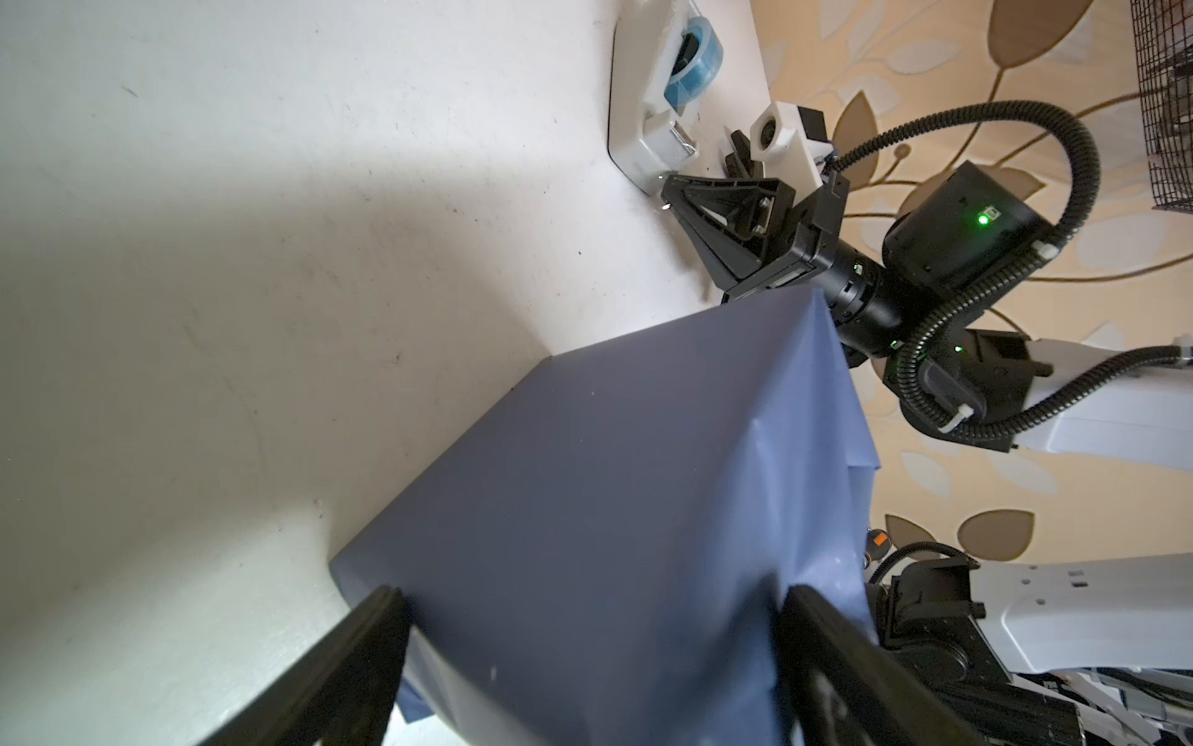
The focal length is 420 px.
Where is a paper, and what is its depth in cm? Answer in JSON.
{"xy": [614, 483], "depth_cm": 10.0}
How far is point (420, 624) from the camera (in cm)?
9.2
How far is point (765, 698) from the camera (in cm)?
7.9
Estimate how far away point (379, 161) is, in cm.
16.4
